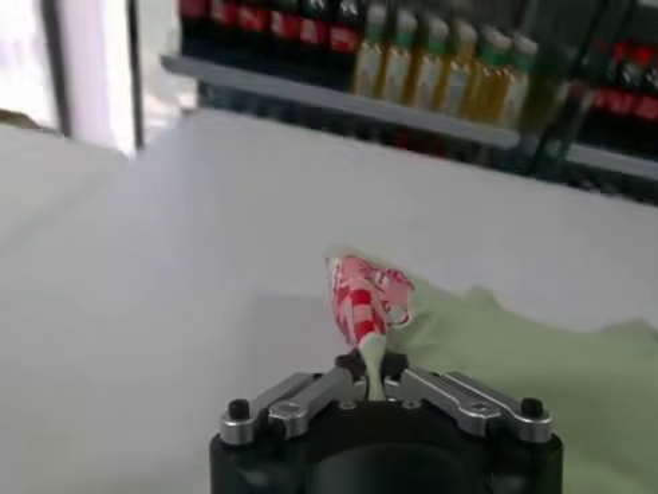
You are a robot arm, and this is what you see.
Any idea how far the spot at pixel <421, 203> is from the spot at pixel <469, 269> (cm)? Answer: Estimated: 11.3 cm.
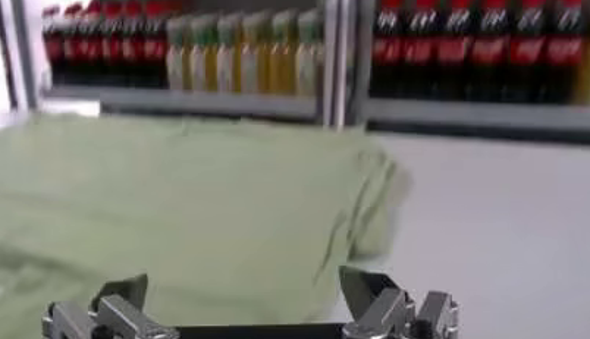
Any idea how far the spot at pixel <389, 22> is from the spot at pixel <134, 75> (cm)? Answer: Estimated: 45.8 cm.
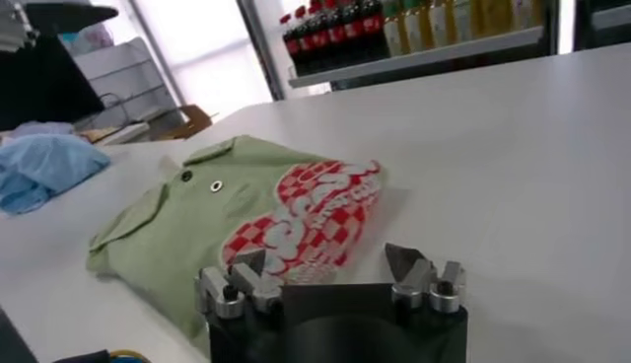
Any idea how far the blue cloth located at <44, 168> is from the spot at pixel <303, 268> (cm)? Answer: Estimated: 77.0 cm.
